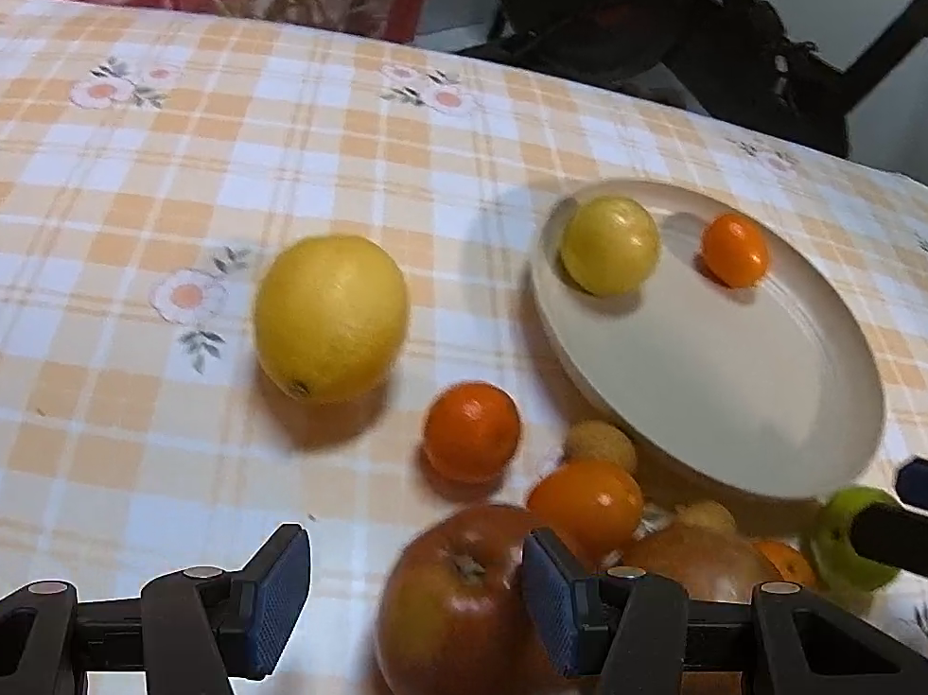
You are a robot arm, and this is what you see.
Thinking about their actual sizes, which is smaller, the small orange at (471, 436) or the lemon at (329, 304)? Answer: The small orange
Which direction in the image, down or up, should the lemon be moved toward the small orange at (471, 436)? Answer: Down
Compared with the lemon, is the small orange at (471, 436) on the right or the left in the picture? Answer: Right
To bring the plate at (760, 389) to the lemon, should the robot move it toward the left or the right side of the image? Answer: Left
